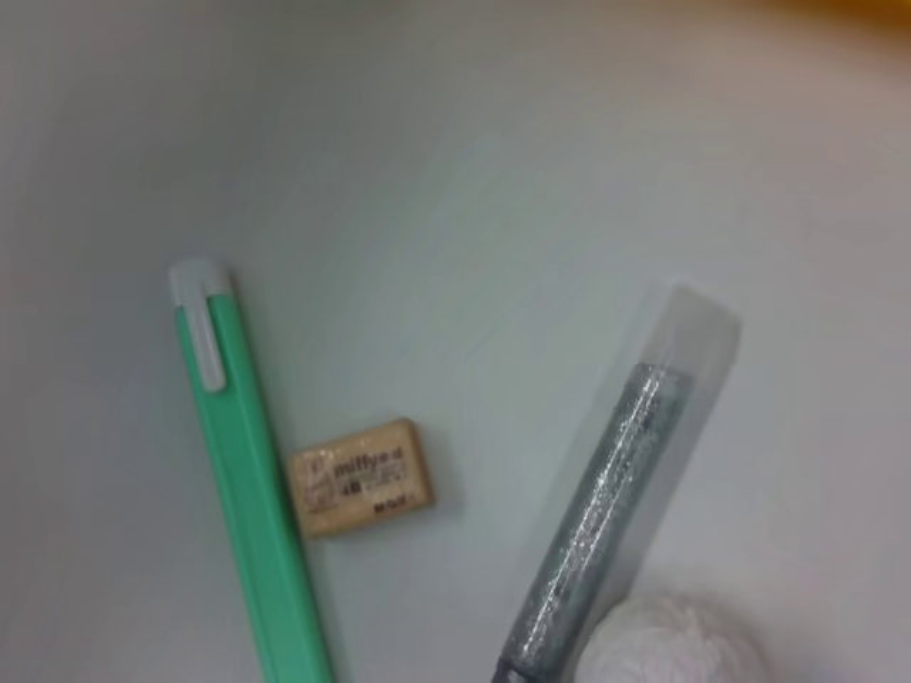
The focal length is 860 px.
Does the tiny tan eraser @ 359,477 fit in 5.4 cm of space side to side?
yes
Longest visible extent of the tiny tan eraser @ 359,477? Use cm.
3.3
From the camera, how far is the tiny tan eraser @ 359,477? Use cm.
20.5
How far is the silver glitter glue tube @ 605,534 from me, looking through this camera? Use cm.
20.6
What is the distance between the camera and the green slim art knife @ 258,491? Use cm.
21.2
